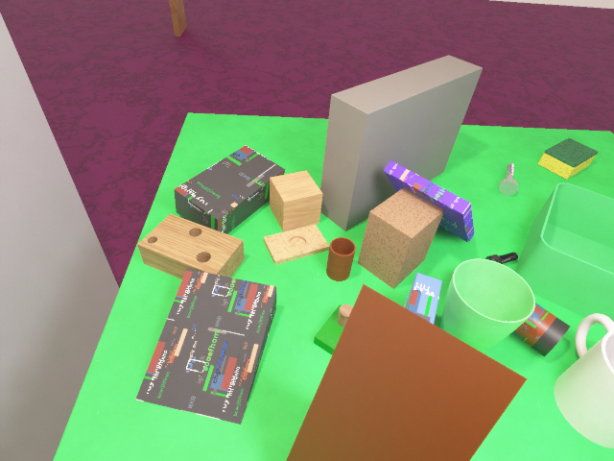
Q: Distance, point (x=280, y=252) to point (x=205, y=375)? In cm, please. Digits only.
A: 18.7
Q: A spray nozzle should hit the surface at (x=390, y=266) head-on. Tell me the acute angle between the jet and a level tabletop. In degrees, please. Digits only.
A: 0
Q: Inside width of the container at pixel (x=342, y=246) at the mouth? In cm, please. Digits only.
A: 2.9
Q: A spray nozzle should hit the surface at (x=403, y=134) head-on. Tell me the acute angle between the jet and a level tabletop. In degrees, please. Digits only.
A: 0
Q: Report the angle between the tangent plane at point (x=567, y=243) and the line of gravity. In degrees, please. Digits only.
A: 90
